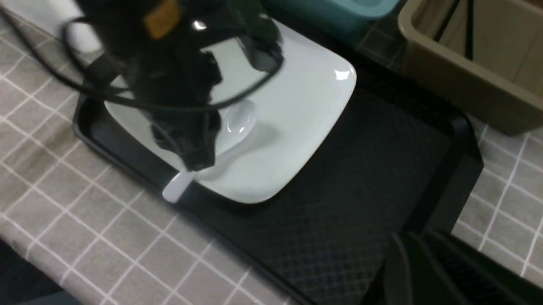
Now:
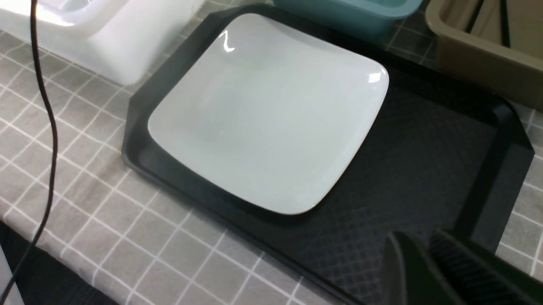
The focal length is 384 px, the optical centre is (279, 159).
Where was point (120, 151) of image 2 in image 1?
[71, 121]
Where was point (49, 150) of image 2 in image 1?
out of view
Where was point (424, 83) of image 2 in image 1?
[390, 87]
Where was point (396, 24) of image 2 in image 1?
[368, 25]
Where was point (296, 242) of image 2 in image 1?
[248, 232]
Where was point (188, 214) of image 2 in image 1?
[139, 194]
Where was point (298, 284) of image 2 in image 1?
[245, 273]
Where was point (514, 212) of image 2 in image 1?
[459, 221]
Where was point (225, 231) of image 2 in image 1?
[176, 214]
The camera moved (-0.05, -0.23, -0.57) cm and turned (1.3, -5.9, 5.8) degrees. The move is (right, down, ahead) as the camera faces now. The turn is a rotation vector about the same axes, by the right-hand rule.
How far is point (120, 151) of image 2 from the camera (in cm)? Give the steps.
Match in image 1: (71, 121)
Lens distortion: small
With the camera's turn undone = (71, 121) rotated by (-1.3, 5.9, -5.8) degrees = (118, 150)
Parallax in x = 118 - 120 = -2 px, too small to triangulate
Depth ≈ 47.6 cm
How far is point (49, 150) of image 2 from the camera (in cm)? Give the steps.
Match in image 1: out of view, so can't triangulate
Depth ≈ 48.5 cm
